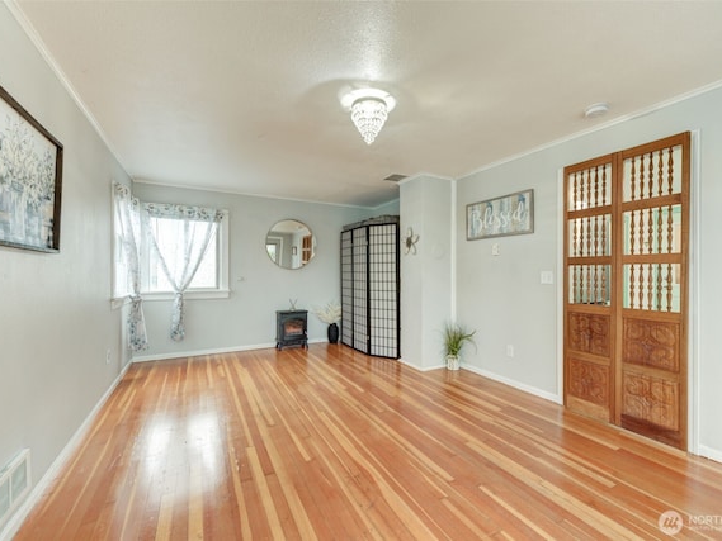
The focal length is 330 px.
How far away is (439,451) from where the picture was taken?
2.20m

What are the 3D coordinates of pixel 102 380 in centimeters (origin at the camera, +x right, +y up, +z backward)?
(-229, -98, -297)

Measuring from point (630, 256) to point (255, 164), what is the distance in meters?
3.61

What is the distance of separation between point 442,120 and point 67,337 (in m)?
3.06

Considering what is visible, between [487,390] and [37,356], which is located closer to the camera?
[37,356]

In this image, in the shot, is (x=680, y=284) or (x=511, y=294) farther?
(x=511, y=294)

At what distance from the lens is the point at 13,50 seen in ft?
5.07

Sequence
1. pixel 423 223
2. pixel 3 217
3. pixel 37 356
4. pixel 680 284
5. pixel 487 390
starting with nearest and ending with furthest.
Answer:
pixel 3 217
pixel 37 356
pixel 680 284
pixel 487 390
pixel 423 223

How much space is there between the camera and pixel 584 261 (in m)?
2.76

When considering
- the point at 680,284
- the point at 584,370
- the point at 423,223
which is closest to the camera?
the point at 680,284

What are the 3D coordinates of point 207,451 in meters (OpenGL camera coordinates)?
(-1.03, -1.22, -2.23)

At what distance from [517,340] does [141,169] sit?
4.67 m

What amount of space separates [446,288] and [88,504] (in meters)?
3.64

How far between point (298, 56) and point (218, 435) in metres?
2.60

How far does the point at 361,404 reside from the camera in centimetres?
298

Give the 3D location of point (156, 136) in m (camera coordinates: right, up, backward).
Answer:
(-1.80, 1.19, -2.95)

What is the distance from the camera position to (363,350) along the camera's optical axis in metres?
4.91

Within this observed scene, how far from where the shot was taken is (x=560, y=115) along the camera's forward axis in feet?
8.16

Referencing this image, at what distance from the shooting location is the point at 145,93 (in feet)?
7.32

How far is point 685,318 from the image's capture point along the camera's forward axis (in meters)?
2.15

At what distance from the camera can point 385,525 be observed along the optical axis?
5.11ft

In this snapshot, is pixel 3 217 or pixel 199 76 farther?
pixel 199 76

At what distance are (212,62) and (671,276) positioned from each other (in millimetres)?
3278
